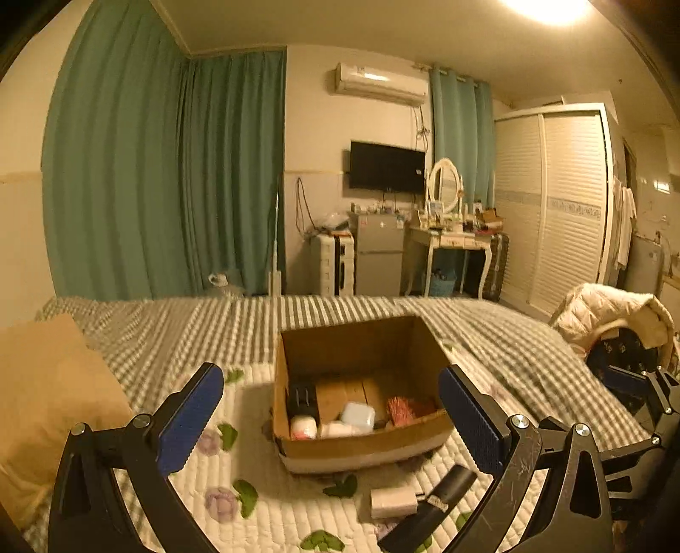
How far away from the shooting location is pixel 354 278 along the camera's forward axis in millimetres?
2061

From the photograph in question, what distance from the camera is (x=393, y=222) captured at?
1993 mm

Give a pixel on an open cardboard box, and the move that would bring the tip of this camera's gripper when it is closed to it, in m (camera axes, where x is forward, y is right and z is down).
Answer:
(361, 446), offset (0.104, 0.034, 0.124)

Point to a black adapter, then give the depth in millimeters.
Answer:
(303, 397), 317 millimeters

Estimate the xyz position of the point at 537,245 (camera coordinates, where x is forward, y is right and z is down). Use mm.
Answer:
(1869, 1977, -441)

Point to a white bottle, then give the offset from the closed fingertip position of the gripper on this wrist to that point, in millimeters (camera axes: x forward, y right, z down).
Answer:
(303, 426), offset (178, -34, 141)

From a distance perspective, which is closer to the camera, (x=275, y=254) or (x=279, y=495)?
(x=279, y=495)

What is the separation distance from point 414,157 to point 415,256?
94.1 centimetres

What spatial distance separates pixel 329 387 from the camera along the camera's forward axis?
40.4cm

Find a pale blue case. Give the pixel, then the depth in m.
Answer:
(358,417), 0.334 m

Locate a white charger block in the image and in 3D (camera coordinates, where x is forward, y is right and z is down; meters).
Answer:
(392, 501), at (0.220, 0.073, 0.239)

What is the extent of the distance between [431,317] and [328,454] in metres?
0.45

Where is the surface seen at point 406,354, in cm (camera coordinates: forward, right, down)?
(43.6, 13.6, 11.1)

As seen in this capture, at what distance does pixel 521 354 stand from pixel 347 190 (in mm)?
2064

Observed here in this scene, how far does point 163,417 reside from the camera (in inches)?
2.65

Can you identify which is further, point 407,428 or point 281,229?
point 281,229

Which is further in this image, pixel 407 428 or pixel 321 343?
pixel 321 343

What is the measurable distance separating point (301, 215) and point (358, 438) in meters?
2.15

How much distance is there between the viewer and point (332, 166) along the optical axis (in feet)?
6.89

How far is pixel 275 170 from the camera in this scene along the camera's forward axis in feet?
6.87

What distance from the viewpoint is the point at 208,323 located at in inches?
21.02

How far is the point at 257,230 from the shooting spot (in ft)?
7.31

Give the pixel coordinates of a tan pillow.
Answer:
(46,403)
